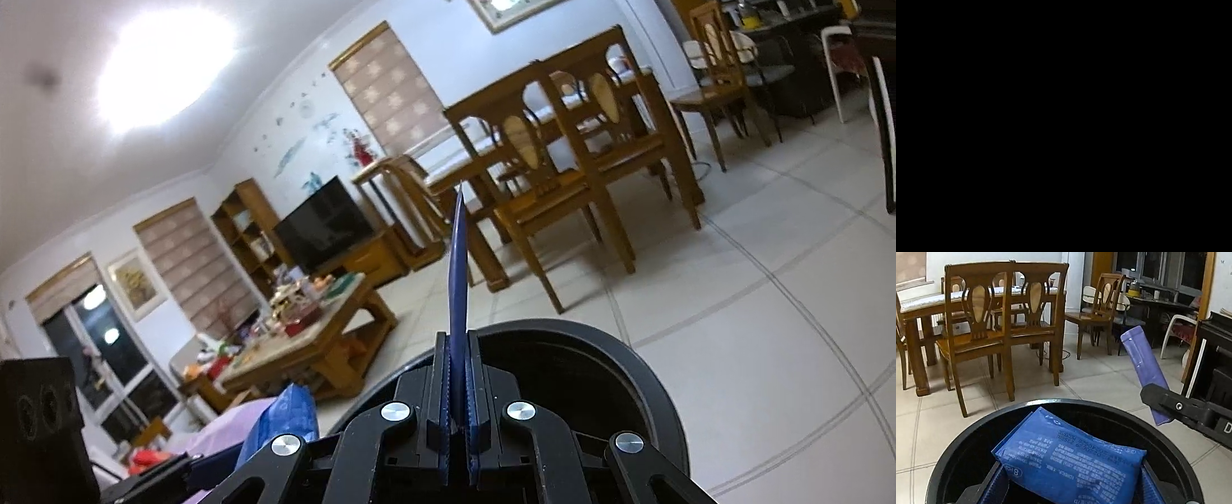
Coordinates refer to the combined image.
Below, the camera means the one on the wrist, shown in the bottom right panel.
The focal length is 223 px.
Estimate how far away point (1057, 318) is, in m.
1.772
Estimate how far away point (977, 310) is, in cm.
124.2
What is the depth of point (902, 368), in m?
1.682
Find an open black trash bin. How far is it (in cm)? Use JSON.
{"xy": [953, 456], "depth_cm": 22.1}
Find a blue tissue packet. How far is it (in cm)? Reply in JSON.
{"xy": [1071, 462], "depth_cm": 10.6}
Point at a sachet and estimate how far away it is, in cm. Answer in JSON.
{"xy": [1143, 370], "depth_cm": 21.4}
